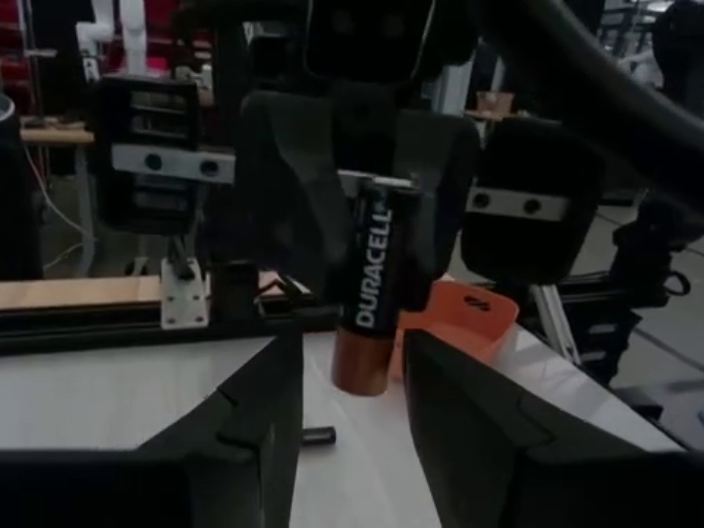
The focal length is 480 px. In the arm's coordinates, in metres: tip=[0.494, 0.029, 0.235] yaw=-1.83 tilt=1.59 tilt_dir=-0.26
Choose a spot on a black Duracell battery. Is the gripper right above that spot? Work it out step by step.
Black Duracell battery: pixel (368, 286)
Spot straight below the gripper: (349, 351)
Gap right in the image ≈ 0.002 m
Gap up in the image ≈ -0.003 m
Image right, in the arm's axes = (cos(yaw), sin(yaw)) = (cos(-1.83), sin(-1.83)) = (-0.256, -0.967)
Image up, in the arm's axes = (-sin(yaw), cos(yaw)) = (0.967, -0.256)
Move = gap right * image right + gap up * image up = 0.002 * (-0.256, -0.967) + (-0.003) * (0.967, -0.256) = (-0.003, -0.001) m
New position = tip + move = (0.494, 0.029) + (-0.003, -0.001) = (0.491, 0.028) m
Distance to move = sqrt((-0.003)^2 + (-0.001)^2) = 0.003 m
Lined up (within 0.02 m)? 0.003 < 0.02, so yes
